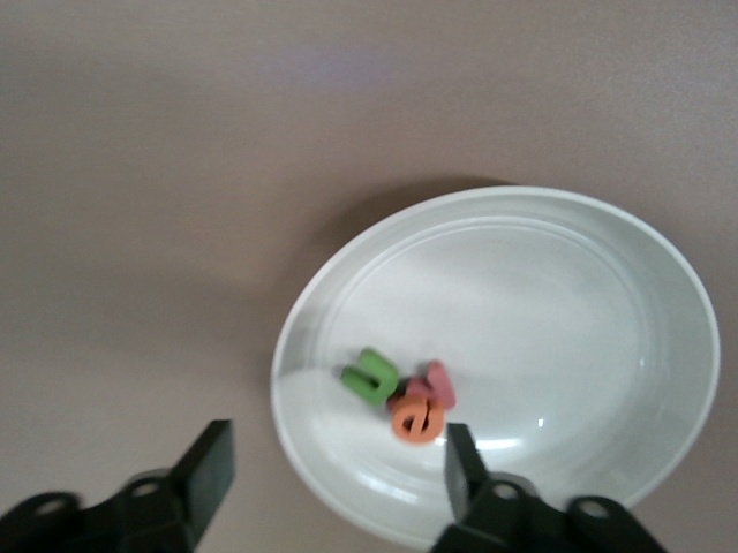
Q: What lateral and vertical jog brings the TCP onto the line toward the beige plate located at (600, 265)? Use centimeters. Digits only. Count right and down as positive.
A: 11.0, -6.1
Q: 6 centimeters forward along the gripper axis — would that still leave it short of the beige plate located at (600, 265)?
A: No
